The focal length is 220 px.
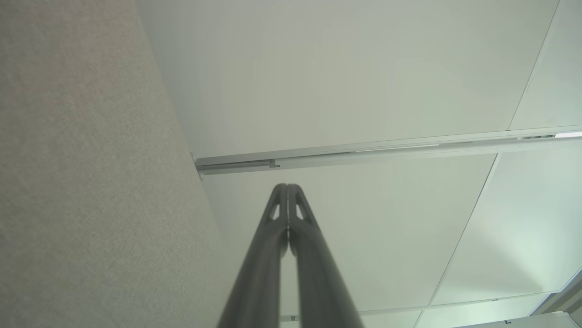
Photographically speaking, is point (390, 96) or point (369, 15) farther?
point (390, 96)

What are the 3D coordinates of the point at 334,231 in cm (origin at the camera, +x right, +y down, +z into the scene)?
(17.7, 23.4, 90.2)

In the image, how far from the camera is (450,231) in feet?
3.08

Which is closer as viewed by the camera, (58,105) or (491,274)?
(58,105)

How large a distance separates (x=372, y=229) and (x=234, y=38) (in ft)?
2.68

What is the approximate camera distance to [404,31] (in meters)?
0.56

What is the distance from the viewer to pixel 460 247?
0.99 meters

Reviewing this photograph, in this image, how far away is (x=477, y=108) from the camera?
0.68m

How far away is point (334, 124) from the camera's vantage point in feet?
2.25

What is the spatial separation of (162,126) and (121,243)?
16.8cm

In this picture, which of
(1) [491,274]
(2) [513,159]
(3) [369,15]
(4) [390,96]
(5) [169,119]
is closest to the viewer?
(5) [169,119]

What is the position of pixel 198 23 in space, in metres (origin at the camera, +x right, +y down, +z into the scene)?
(-0.215, -0.348, 0.510)

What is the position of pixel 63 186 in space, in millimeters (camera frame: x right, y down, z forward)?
(-163, 10, 153)

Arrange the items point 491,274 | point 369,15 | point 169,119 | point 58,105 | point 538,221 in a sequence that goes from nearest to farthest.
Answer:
point 58,105
point 169,119
point 369,15
point 538,221
point 491,274

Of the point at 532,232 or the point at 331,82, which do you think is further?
the point at 532,232

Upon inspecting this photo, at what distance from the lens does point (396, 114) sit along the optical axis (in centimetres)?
68.1

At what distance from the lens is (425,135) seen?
72.3 cm

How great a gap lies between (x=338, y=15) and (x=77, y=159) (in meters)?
0.59

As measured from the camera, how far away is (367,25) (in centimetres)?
54.8

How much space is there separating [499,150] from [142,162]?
102.4cm

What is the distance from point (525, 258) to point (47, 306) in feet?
5.63

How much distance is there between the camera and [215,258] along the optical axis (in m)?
0.45

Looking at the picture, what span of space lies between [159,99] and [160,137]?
5.6 centimetres
